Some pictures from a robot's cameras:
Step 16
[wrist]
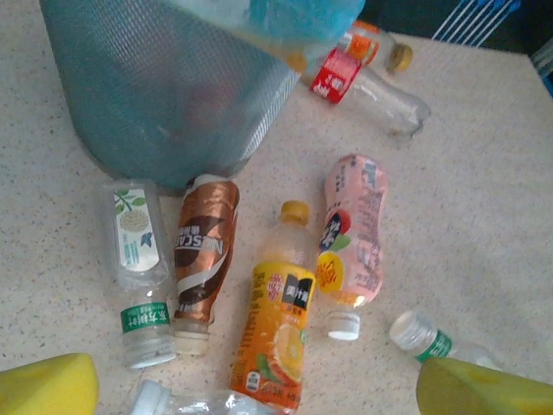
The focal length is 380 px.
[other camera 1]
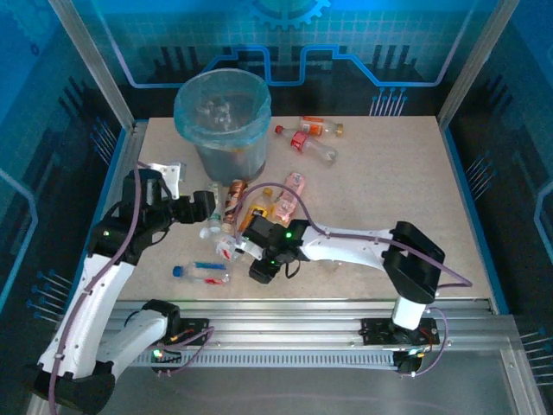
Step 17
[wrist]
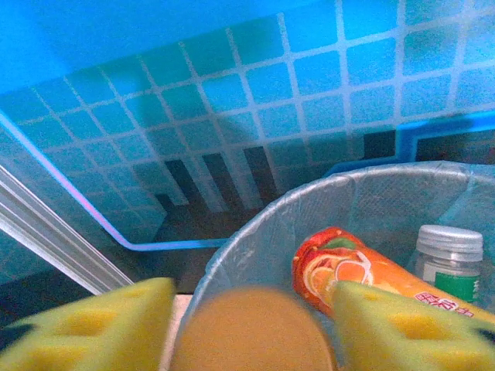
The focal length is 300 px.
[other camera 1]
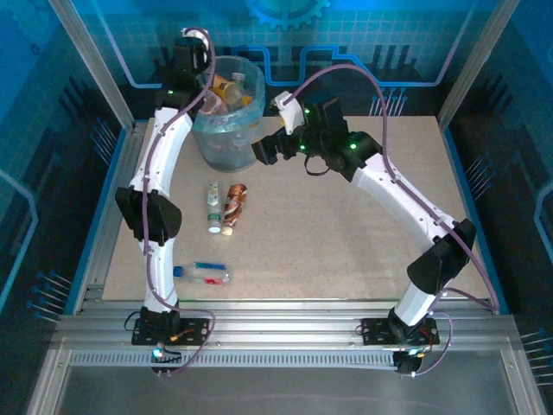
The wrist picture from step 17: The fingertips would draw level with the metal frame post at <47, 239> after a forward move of 255 mm.
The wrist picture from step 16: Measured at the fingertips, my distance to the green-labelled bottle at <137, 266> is 241 mm.
